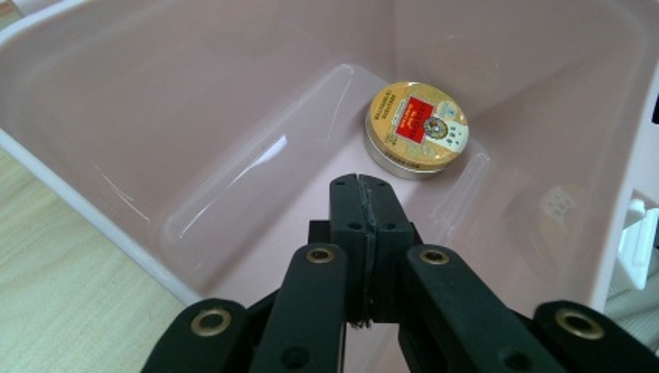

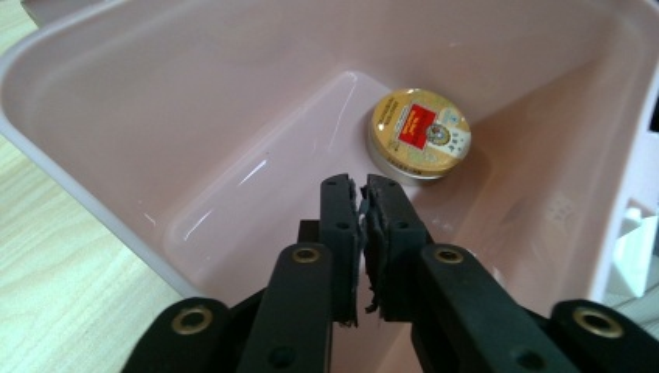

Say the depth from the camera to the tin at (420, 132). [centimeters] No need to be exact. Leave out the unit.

22

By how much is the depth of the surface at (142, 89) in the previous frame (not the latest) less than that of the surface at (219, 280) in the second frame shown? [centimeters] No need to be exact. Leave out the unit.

6

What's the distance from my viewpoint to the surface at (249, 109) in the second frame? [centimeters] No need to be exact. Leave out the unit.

20

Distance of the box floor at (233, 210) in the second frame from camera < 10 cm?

no

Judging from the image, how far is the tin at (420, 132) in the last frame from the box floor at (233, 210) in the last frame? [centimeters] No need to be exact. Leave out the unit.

13

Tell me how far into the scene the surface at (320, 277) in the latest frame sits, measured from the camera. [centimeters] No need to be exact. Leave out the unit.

7

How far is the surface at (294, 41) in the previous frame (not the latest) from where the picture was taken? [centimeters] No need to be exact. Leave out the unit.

20

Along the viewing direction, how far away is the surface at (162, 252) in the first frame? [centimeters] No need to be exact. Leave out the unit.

18

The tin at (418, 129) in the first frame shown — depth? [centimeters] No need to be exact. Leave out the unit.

22

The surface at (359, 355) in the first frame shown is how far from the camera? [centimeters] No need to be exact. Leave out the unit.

18

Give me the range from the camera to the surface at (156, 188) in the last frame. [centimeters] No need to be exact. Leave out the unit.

17

